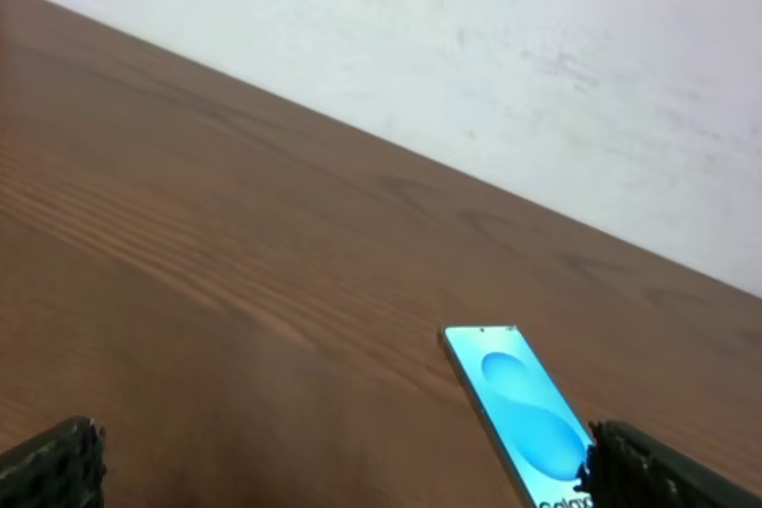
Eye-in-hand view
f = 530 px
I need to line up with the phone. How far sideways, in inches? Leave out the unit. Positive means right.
+4.7
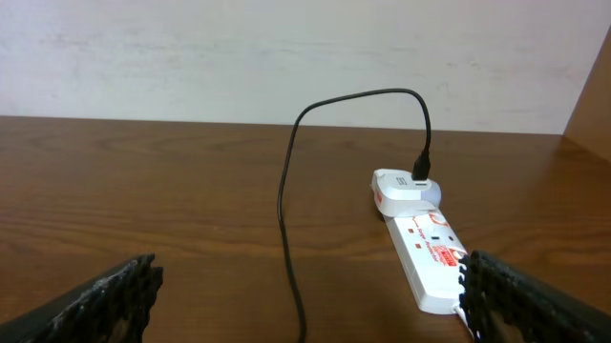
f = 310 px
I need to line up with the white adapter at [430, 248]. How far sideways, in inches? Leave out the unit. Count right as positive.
+4.9
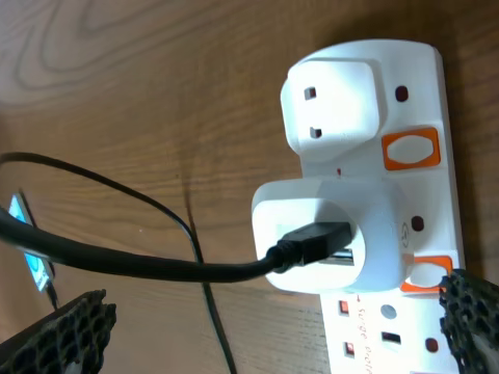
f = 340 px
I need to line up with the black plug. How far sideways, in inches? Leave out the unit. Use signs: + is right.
+0.6
